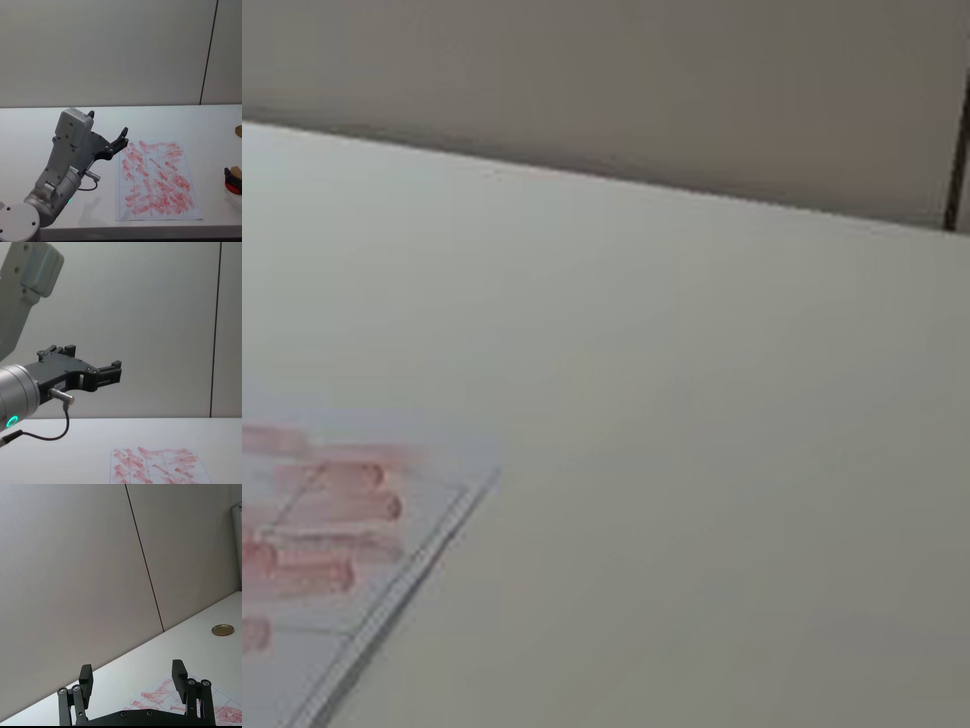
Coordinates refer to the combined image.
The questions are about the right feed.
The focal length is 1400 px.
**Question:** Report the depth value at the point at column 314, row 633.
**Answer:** 0.315 m

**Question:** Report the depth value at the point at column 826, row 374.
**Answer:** 0.418 m

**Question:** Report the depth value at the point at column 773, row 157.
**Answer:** 0.526 m

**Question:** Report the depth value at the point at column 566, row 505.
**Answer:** 0.359 m

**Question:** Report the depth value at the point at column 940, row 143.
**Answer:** 0.504 m

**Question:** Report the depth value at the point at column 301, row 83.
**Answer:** 0.571 m

